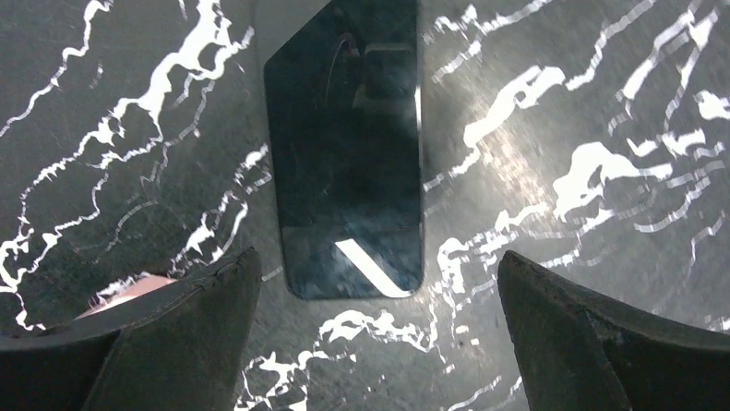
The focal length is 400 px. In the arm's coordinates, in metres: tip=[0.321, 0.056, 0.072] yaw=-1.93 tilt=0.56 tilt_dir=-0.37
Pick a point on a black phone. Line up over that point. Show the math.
Black phone: at (341, 71)
Going straight down, the gripper lands at: (378, 217)
Error right in the image ≈ -0.016 m
Error up in the image ≈ 0.068 m
Image right, in the arm's axes = (cos(yaw), sin(yaw)) = (cos(-1.93), sin(-1.93)) = (-0.352, -0.936)
Image up, in the arm's axes = (-sin(yaw), cos(yaw)) = (0.936, -0.352)
Move = error right * image right + error up * image up = -0.016 * (-0.352, -0.936) + 0.068 * (0.936, -0.352) = (0.069, -0.009) m
Goal = tip + move = (0.321, 0.056) + (0.069, -0.009) = (0.390, 0.047) m
Distance to move = sqrt(0.069^2 + (-0.009)^2) = 0.070 m
Lined up already (within 0.02 m)? 0.070 >= 0.02, so no
